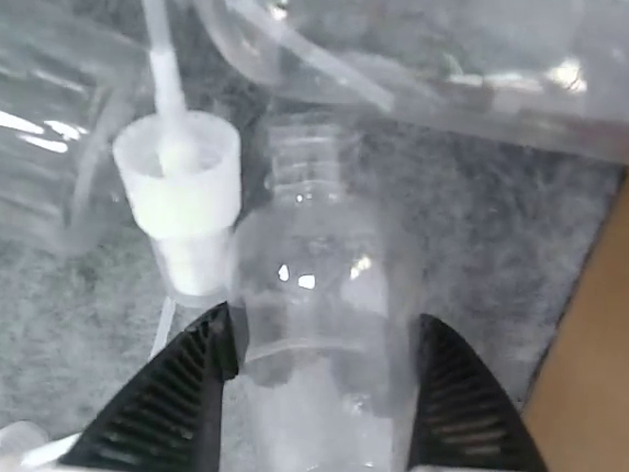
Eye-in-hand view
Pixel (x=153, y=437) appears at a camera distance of 85 millimetres.
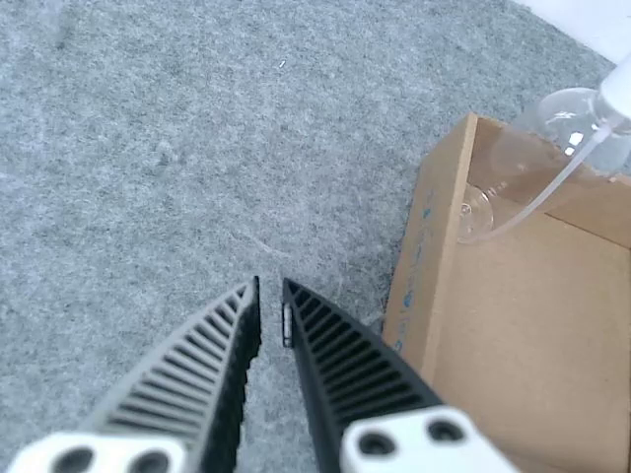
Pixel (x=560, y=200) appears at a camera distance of 232 millimetres.
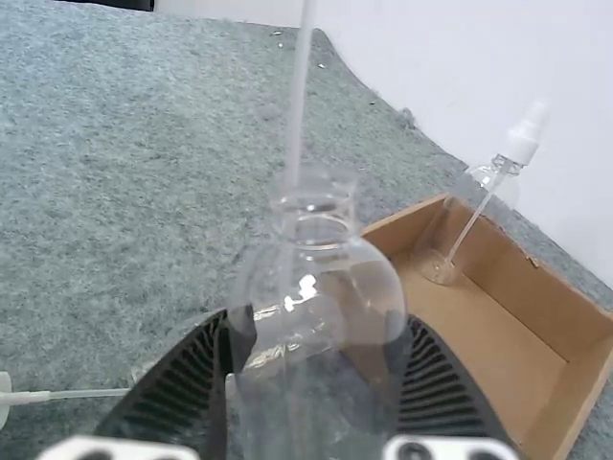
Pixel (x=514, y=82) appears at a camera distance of 471 millimetres.
